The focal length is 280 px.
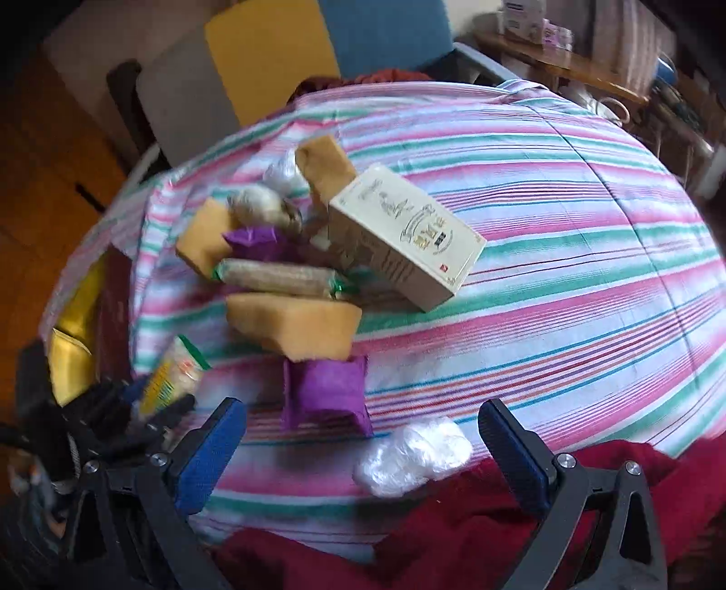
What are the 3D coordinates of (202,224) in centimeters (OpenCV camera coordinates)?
(-15.2, -8.8, 22.5)

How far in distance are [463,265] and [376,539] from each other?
0.617 ft

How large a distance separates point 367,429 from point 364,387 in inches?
1.24

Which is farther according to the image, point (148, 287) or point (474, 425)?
point (148, 287)

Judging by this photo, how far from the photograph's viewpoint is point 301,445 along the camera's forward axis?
18.1cm

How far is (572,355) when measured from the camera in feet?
0.538

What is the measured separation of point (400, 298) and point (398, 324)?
2.2 centimetres

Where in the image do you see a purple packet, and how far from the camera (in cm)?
(322, 389), 16.1 cm

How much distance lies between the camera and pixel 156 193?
15.49 inches

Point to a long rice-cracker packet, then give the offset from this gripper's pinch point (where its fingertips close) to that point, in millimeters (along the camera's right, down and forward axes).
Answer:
(277, 277), offset (-61, -65, 62)

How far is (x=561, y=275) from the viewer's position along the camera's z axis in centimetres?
19.1

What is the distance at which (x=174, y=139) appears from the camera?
72.5 centimetres

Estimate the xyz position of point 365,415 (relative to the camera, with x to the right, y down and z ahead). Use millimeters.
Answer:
(2, 62, 168)

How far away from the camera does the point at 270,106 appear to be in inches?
26.81

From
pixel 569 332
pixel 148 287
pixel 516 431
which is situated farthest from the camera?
pixel 148 287

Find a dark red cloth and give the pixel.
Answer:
(454, 535)

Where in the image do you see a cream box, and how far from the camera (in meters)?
(399, 241), 0.159 meters

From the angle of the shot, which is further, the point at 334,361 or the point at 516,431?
the point at 334,361

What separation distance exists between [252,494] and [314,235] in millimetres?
216

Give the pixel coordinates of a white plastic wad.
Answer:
[413, 454]

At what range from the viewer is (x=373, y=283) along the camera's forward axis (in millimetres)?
225

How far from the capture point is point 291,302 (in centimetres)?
17.0
